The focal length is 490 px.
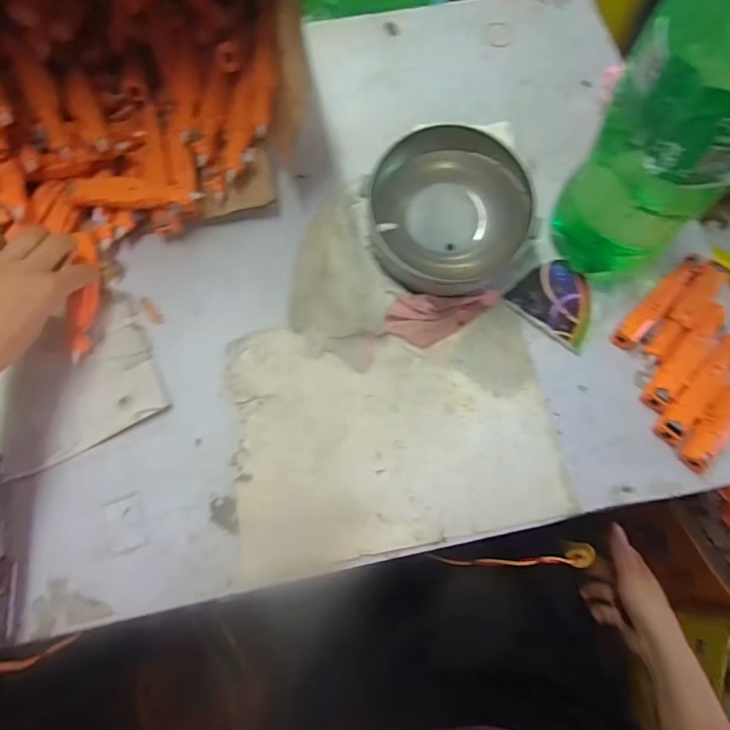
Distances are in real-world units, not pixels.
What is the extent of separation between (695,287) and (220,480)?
1.489 feet

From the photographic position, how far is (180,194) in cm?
44.0

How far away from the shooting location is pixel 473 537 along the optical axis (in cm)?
39.7

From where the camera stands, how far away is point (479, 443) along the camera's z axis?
0.423 metres

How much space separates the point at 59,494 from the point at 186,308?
188 millimetres

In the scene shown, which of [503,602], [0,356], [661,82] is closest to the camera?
[661,82]

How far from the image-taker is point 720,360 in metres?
0.431

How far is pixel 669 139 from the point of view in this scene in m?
0.311

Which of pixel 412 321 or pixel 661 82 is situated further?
pixel 412 321

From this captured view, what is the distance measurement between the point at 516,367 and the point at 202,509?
0.971 ft

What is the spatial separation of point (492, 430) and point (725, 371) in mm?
208

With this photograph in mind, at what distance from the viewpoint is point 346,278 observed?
0.446 m

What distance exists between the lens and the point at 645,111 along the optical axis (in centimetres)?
32.3

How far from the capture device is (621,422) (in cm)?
42.6

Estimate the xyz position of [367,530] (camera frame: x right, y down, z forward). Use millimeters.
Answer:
(2, 135, 402)

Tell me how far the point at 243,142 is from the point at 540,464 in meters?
0.392

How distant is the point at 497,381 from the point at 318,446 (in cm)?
16.8

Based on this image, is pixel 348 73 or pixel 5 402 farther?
pixel 348 73

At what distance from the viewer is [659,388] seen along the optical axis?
1.392 feet

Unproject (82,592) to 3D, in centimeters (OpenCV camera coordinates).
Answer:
(-21.5, 17.3, 37.4)

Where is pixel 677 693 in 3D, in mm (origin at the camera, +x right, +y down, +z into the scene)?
(264, 277, 415)

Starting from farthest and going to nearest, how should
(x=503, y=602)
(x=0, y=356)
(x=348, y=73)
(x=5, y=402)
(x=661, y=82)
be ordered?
1. (x=348, y=73)
2. (x=503, y=602)
3. (x=5, y=402)
4. (x=0, y=356)
5. (x=661, y=82)

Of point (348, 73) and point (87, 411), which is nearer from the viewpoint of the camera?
point (87, 411)
